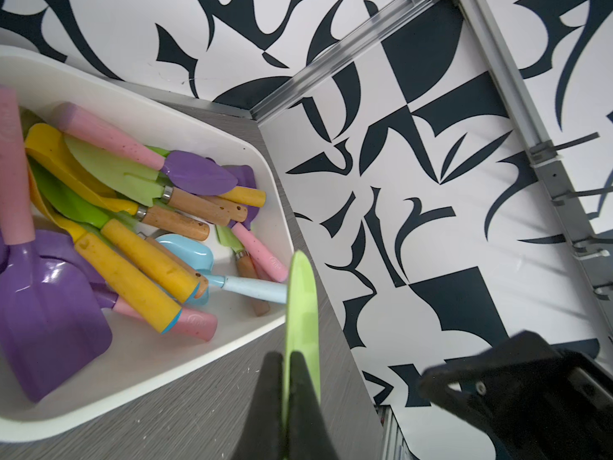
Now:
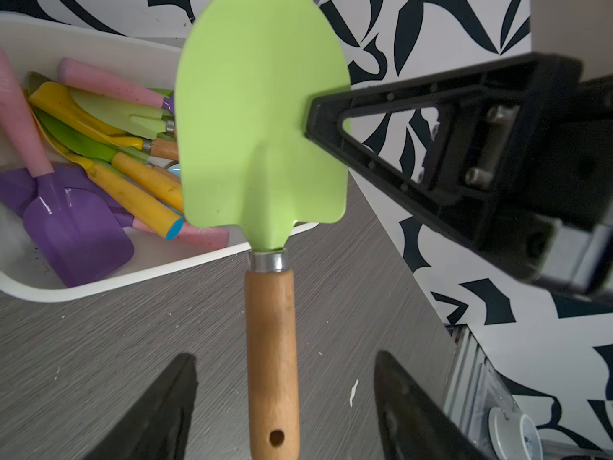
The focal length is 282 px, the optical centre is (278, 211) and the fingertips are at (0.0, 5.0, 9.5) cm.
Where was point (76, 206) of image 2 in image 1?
[51, 282]
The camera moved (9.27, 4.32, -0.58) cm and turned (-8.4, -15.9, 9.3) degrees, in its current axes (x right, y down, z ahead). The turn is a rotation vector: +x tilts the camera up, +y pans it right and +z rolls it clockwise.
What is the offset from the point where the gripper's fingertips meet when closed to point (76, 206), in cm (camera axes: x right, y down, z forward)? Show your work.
In image 1: (51, 282)
Lens distortion: small
With the camera's turn undone = (51, 282) rotated by (8.4, 15.9, -9.3) degrees = (171, 256)
Shift in x = 171 - 76 = 95 px
Pixels from centre = 171 - 278 = -107 px
Depth = (focal length * move right - pixels from centre * move ahead) / shift = (282 * 9.27 - (-107) * (-0.58)) / 95 = (2614.14 - 62.06) / 95 = 2552.08 / 95 = 26.9 cm
Right of the camera ~ -19.5 cm
Down from the camera ~ -0.4 cm
From the fingertips = (right, down, depth) - fingertips = (-19.5, -0.4, 26.9) - (0.0, 5.0, 9.5) = (-19.5, -5.4, 17.4) cm
Between the fingers? no
